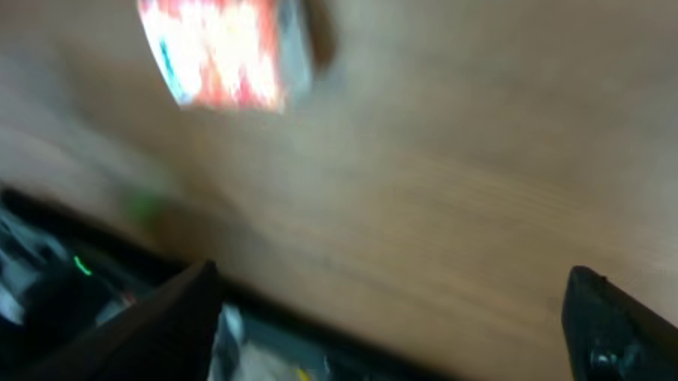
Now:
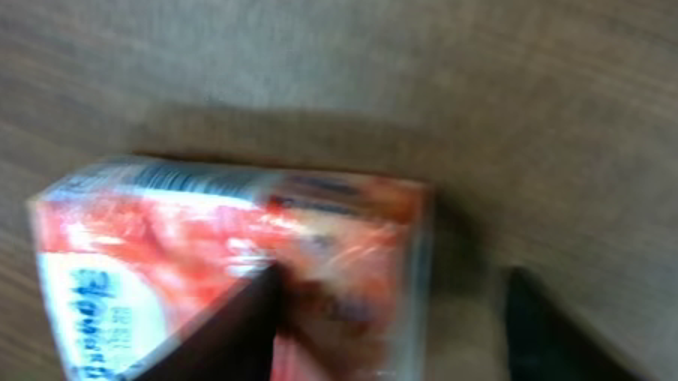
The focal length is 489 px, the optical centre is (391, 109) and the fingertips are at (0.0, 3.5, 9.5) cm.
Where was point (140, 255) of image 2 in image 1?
[178, 14]
